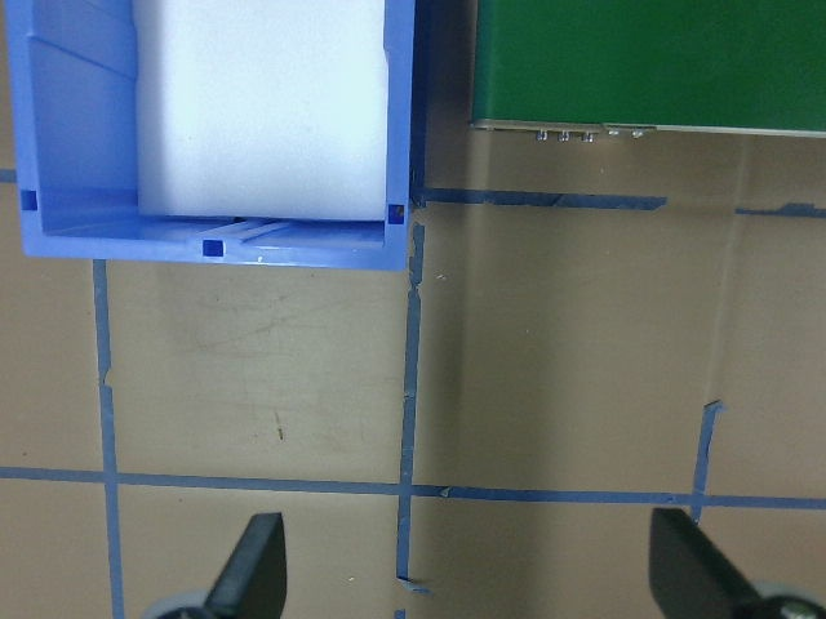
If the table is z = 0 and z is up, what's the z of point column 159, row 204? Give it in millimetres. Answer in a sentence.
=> It's 33mm up.
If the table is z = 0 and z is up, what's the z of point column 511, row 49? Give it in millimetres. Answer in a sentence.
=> It's 68mm up.
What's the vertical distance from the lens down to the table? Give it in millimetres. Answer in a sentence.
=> It's 446mm up.
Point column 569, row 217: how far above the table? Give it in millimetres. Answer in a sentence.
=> Its height is 0mm.
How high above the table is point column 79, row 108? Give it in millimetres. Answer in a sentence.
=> Its height is 95mm.
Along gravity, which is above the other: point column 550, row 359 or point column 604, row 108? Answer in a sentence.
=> It's point column 604, row 108.
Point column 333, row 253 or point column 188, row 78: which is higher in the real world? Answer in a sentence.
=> It's point column 333, row 253.
